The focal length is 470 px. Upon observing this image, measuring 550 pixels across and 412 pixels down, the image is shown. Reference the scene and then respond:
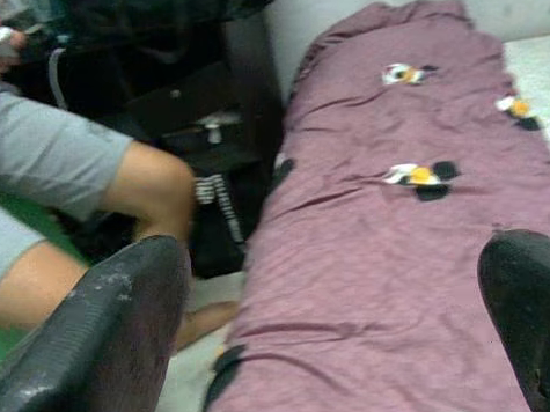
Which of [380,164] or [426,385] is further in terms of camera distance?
[380,164]

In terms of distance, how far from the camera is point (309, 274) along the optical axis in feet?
2.14

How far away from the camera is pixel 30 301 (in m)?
0.62

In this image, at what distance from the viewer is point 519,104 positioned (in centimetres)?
88.3

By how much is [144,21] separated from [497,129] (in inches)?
30.39

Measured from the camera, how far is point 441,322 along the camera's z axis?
1.671 feet

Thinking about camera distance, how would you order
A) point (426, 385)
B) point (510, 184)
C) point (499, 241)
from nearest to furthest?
point (499, 241)
point (426, 385)
point (510, 184)

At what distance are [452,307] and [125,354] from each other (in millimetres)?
520

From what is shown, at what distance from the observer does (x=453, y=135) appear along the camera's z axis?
87.3cm

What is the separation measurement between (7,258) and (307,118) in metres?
0.67

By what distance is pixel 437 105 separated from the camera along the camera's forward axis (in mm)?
970

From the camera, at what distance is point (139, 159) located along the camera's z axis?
0.90 metres

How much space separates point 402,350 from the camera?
1.618ft

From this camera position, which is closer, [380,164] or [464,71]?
[380,164]

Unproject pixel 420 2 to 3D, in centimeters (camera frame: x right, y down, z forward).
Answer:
(40.6, -56.3, 130.9)

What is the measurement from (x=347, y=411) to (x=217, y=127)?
0.92 metres

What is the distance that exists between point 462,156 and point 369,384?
49.4cm

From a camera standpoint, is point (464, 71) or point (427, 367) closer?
point (427, 367)

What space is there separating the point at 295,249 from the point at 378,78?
61.0 cm

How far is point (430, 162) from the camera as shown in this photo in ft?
2.67

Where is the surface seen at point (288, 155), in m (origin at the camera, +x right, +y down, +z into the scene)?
(0.030, -0.103, 0.989)

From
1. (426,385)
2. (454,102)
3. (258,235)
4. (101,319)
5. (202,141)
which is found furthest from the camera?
(202,141)

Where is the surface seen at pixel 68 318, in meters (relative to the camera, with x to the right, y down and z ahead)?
(-0.028, 0.015, 0.066)
